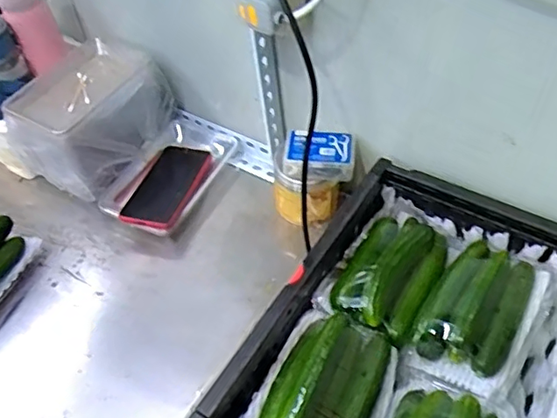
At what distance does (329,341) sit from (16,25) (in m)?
0.582

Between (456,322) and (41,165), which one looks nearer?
(456,322)

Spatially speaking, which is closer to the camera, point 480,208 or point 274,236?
point 480,208

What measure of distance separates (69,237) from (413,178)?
1.483 feet

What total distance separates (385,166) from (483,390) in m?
0.261

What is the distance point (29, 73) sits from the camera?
0.800m

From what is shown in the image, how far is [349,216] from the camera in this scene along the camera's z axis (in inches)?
24.03

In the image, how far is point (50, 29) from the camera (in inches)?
29.13

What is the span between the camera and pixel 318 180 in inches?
26.33

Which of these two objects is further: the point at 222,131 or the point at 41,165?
the point at 222,131

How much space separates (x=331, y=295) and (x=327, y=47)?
0.269m

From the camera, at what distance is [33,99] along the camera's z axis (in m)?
0.742

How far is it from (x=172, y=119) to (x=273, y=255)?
0.280m

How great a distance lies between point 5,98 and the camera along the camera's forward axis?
2.351 feet

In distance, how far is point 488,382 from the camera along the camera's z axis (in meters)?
0.524

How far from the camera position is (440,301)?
0.552 metres

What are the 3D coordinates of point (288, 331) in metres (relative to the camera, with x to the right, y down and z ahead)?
(0.010, 0.127, 0.575)

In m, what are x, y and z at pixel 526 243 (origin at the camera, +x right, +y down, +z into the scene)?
(0.269, 0.037, 0.608)

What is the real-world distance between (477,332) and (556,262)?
14.2cm

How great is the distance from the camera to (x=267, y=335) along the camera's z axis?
52.5 cm

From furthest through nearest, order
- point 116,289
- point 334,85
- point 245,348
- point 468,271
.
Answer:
point 116,289 > point 334,85 > point 468,271 > point 245,348

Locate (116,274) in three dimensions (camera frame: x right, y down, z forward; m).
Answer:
(-0.211, 0.085, 0.712)

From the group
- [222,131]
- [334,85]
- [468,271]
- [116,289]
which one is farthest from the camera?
[222,131]
